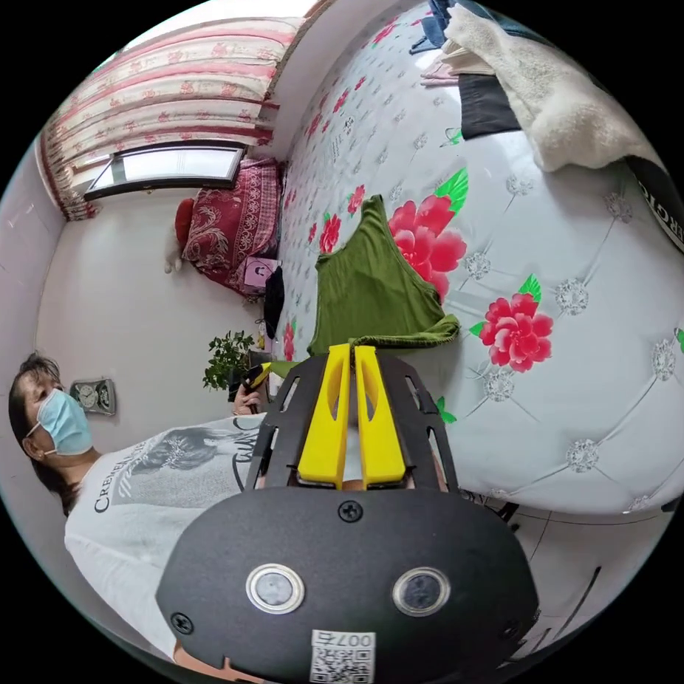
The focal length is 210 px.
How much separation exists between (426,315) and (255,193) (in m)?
1.657

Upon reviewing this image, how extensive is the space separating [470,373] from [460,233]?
17.3cm

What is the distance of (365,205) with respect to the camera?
385 millimetres

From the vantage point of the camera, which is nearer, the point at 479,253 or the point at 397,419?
the point at 397,419

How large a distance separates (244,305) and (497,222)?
1.784 meters

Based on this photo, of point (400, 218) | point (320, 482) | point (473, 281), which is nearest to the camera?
point (320, 482)

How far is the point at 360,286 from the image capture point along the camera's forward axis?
1.302ft

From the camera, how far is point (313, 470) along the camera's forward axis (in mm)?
59

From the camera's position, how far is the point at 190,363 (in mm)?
1404

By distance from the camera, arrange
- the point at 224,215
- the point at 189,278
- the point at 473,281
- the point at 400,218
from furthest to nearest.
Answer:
the point at 189,278
the point at 224,215
the point at 400,218
the point at 473,281

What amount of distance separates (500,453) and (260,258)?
1478mm

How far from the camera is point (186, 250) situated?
114.0 cm

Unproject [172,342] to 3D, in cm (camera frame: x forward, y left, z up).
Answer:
(134.1, 135.9, 1.4)

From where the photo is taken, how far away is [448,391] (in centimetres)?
23.3

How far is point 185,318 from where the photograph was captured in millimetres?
1404

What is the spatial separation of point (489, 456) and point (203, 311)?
189.0 cm

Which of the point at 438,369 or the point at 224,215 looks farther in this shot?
the point at 224,215

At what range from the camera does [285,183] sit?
1328mm

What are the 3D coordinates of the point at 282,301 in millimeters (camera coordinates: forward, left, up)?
(1081, 319, 218)

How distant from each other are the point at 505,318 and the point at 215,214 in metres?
1.668

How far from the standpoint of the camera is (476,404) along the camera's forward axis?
0.196 metres

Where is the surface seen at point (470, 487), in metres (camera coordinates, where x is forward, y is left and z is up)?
(0.184, -0.157, -0.174)

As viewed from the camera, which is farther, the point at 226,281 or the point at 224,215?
the point at 226,281
